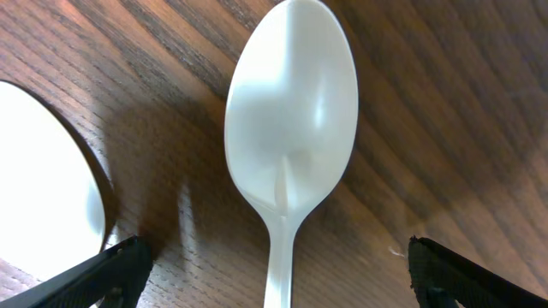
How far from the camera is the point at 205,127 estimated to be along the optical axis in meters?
0.086

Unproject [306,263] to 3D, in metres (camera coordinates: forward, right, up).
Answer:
(0.106, 0.012, -0.042)

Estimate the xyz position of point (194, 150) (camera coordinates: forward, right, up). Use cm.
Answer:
(8.8, -2.6, 0.1)

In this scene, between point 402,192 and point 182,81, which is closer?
point 182,81

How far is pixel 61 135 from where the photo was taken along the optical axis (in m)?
0.080

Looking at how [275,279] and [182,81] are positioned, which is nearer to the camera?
[182,81]

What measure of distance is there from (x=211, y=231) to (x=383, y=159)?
0.065 metres

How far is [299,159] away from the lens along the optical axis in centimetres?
8.7

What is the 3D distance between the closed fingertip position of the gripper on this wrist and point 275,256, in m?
0.006

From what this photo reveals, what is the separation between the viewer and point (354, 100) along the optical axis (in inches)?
3.27

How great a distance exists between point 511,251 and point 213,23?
149 millimetres

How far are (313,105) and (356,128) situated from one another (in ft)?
0.064

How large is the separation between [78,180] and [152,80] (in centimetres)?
3.9

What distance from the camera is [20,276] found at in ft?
0.304

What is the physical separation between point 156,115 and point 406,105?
0.263ft

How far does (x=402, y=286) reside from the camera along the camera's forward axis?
0.383 feet

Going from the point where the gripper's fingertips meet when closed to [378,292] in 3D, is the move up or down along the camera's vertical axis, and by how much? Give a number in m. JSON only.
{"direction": "down", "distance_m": 0.024}

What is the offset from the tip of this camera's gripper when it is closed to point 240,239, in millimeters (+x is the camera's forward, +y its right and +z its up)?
(4, -12, 3)

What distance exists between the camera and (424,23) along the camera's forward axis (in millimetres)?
85

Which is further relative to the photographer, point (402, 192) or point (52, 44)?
point (402, 192)

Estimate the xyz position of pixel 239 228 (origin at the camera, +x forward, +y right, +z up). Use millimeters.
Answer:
(98, -13, -26)

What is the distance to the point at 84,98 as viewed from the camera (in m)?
0.079

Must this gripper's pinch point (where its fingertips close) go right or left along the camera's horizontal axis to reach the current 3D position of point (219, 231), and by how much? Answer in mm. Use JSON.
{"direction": "left", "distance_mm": 19}

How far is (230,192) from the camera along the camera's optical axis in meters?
0.094

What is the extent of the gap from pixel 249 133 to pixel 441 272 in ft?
0.218
